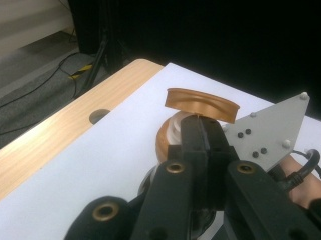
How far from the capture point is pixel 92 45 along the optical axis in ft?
5.424

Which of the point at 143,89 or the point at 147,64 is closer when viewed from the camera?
the point at 143,89

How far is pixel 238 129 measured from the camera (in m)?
0.174

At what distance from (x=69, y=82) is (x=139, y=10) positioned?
0.763 metres

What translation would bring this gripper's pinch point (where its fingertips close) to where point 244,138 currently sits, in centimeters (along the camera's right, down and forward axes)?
(4.8, 0.7, 5.4)

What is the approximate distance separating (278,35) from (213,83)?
17.14 inches

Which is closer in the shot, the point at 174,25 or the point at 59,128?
the point at 59,128

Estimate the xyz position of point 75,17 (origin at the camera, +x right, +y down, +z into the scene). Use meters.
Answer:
(-0.560, -0.682, 1.482)

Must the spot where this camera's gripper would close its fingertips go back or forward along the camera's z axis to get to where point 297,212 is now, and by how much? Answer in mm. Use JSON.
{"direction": "back", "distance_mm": 62}

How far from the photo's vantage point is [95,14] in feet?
4.660

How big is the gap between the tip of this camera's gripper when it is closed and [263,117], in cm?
9.1

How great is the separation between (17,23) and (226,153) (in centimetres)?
166.5

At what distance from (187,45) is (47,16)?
105.8 cm

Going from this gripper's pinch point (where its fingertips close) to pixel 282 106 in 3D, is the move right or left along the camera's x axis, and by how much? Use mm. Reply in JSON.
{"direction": "right", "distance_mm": 84}

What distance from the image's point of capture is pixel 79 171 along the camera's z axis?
36.3cm

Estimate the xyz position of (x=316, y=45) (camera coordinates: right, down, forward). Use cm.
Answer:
(56.1, -26.9, 73.8)

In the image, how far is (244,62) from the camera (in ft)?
2.970

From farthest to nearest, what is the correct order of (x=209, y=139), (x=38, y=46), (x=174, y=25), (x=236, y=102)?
(x=38, y=46) > (x=174, y=25) > (x=236, y=102) > (x=209, y=139)

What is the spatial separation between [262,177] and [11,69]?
1992mm

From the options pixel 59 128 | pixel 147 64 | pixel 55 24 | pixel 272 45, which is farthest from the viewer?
pixel 55 24

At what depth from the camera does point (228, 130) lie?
17.7 cm

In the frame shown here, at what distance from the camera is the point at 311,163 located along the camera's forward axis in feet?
0.555

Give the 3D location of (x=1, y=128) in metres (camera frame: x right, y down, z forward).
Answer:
(-0.905, 0.049, 1.304)

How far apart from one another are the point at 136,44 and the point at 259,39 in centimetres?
75.9

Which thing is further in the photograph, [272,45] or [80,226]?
[272,45]

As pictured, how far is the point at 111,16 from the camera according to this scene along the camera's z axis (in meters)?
1.340

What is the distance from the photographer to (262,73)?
88.9cm
